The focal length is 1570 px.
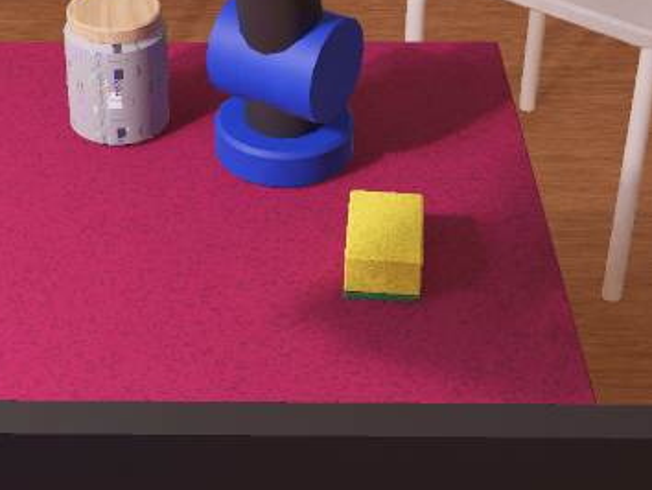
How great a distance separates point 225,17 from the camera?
1.248 metres

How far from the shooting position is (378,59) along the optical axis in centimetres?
145.6

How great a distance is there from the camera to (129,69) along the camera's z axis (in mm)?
1278

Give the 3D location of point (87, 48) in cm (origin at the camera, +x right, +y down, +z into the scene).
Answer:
(-19.5, -16.1, 126.9)

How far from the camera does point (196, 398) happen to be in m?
1.080

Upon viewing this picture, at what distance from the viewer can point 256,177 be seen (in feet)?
4.197

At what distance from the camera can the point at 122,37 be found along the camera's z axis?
49.70 inches

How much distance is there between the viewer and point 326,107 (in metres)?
1.260

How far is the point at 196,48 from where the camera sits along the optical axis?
1465 millimetres

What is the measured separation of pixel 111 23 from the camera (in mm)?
1265
